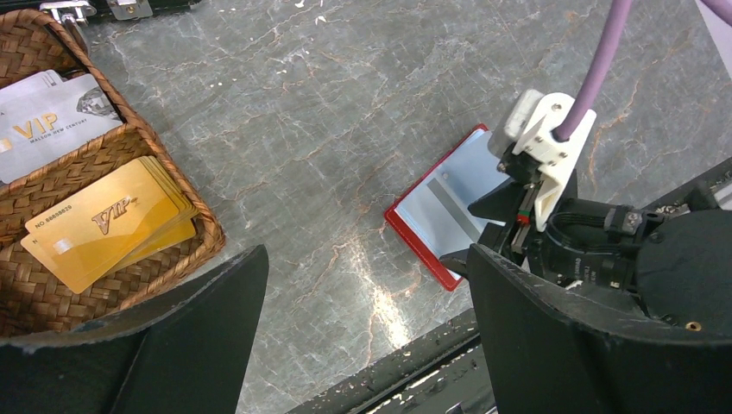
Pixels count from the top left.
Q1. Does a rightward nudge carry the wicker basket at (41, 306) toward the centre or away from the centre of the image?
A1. Toward the centre.

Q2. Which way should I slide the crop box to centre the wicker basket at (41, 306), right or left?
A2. Left.

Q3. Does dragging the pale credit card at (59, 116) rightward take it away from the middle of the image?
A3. No.

